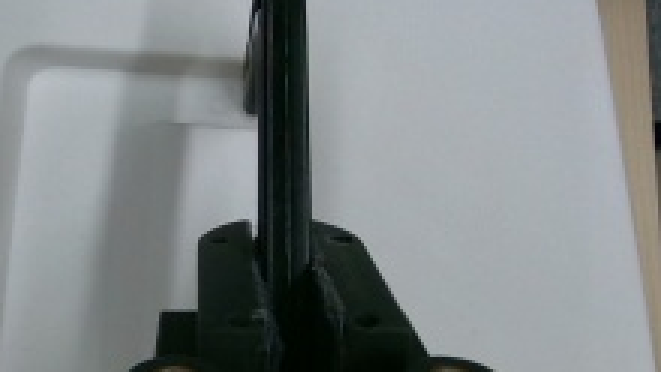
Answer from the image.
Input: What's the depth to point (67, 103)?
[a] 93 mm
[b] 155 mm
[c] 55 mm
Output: [b]
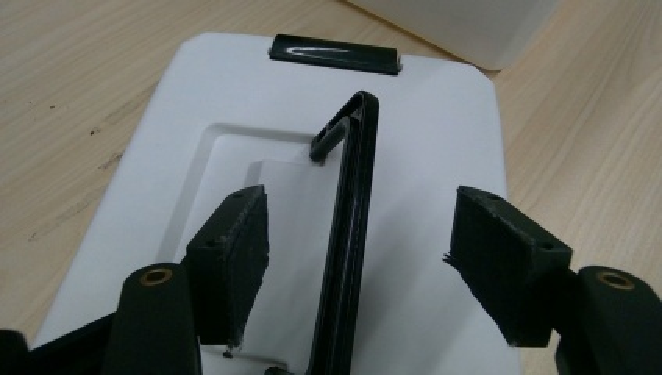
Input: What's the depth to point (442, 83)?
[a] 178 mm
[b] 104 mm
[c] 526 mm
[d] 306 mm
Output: [a]
